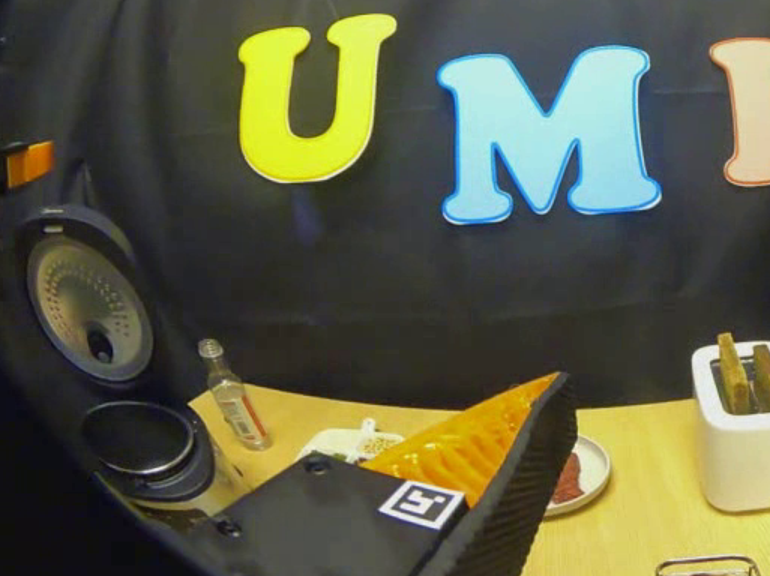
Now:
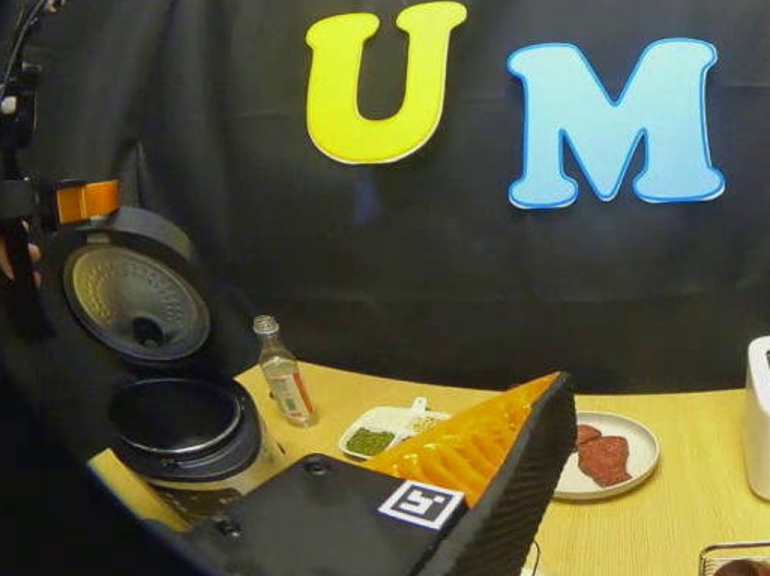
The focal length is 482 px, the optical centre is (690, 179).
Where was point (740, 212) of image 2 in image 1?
[678, 220]
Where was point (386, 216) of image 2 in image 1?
[323, 235]
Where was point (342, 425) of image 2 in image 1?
[295, 447]
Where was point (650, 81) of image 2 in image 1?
[582, 91]
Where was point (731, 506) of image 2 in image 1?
[688, 519]
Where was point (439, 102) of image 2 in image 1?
[370, 117]
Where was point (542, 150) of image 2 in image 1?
[475, 164]
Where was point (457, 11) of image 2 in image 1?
[387, 23]
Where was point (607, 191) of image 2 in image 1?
[542, 204]
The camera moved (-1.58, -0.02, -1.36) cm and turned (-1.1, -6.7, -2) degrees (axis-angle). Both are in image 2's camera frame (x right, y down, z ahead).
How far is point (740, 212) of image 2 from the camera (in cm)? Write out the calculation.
Match in image 1: (678, 220)
Lens distortion: small
Without the rotation = (678, 220) rotated by (1.1, 6.7, 2) degrees = (733, 211)
Shift in x = 733 − 740 = -7 px, too small to triangulate
Estimated depth ≈ 85.4 cm
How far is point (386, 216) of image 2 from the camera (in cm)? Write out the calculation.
Match in image 1: (323, 235)
Lens distortion: too large to triangulate
Estimated depth ≈ 72.5 cm
